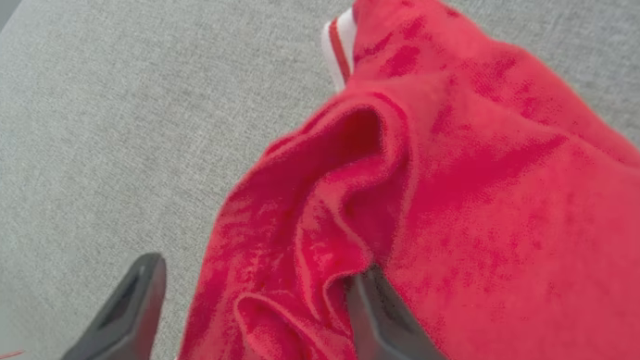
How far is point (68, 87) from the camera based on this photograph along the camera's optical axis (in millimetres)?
276

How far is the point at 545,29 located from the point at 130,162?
17.9cm

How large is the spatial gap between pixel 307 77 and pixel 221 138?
0.04 metres

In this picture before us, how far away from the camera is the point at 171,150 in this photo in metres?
0.21

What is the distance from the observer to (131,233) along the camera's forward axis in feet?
0.66

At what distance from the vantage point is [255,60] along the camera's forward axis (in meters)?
0.21

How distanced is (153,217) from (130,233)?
0.051 ft

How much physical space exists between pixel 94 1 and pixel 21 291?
20.3 cm

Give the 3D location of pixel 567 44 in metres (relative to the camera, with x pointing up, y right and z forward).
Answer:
(0.039, 0.072, 0.153)

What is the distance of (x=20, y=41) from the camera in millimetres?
340

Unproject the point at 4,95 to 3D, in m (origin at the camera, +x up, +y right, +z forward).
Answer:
(0.067, -0.242, 0.320)

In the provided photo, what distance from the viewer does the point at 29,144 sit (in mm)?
275

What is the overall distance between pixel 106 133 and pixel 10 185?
3.78 inches

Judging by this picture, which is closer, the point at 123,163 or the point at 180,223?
the point at 180,223

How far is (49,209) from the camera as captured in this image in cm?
24.2

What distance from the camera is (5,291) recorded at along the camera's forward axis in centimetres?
23.7

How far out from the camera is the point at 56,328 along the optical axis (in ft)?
0.67

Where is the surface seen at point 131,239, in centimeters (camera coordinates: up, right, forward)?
(-2.7, -8.7, 20.0)

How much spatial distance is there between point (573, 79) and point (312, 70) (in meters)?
0.09
